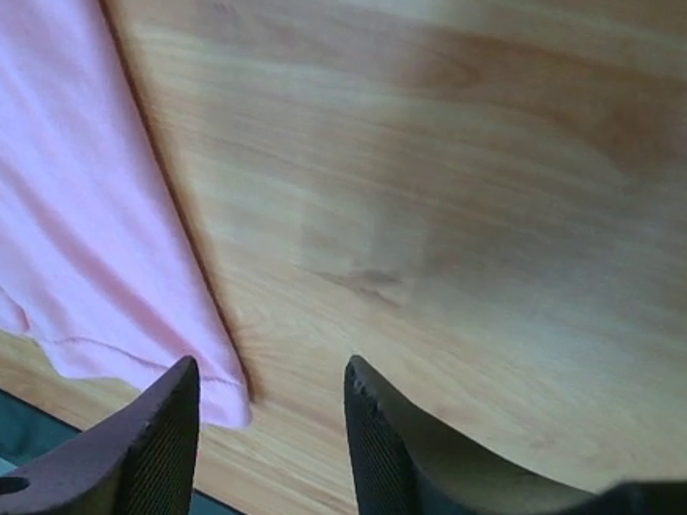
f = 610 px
Query: what depth is the spot at pixel 398,512 at
Result: approximately 82 millimeters
Query: Of the two, the spot at pixel 67,237 and the spot at pixel 35,29, which one is farther back?
Result: the spot at pixel 67,237
Query: Please tell me whether the spot at pixel 169,485 or the spot at pixel 281,46 is farther from the camera.
Result: the spot at pixel 281,46
Query: Please tell me the depth of the spot at pixel 416,120 as seen from the camera.
Result: approximately 126 millimeters
